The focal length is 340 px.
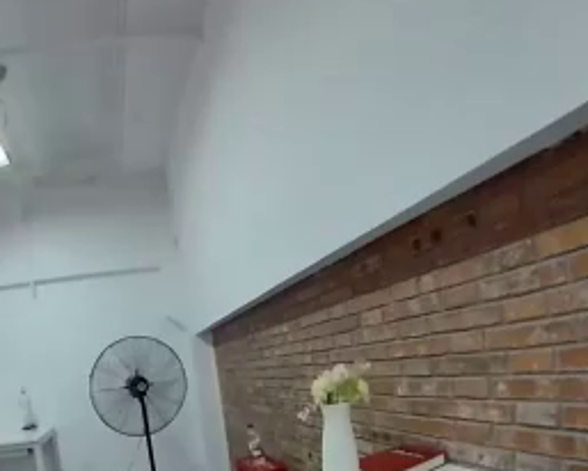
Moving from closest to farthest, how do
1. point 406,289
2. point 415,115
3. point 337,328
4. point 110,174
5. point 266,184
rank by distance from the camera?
1. point 415,115
2. point 406,289
3. point 337,328
4. point 266,184
5. point 110,174

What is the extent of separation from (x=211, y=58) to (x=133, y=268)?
1.965m

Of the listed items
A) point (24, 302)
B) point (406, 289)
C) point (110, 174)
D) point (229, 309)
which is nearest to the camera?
point (406, 289)

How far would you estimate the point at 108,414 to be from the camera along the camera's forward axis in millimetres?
2131

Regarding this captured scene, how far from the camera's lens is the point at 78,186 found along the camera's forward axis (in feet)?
10.409

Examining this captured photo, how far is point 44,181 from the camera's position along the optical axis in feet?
9.961

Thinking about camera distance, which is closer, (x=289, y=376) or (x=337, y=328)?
(x=337, y=328)

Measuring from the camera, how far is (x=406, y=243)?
3.759ft

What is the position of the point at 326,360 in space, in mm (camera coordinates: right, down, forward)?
(158, 519, 1496)

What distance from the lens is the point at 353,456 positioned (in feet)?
2.624

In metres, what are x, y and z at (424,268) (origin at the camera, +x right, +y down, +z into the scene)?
(0.378, 0.081, 1.078)

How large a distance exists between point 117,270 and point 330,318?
7.694 feet

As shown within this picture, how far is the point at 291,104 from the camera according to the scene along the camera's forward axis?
1407mm

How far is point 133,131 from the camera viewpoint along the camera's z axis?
9.550ft

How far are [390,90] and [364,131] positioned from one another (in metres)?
0.139

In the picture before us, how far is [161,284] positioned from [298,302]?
1.916m

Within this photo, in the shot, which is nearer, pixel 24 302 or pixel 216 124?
pixel 216 124

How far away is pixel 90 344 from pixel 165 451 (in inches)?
49.49

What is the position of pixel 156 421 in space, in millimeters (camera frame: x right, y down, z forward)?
(-999, 1426, 2278)

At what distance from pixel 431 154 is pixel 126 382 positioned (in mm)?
2446

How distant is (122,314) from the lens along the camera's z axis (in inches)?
113.00

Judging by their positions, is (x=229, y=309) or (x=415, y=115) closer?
(x=415, y=115)

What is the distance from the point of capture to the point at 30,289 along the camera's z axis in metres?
2.579
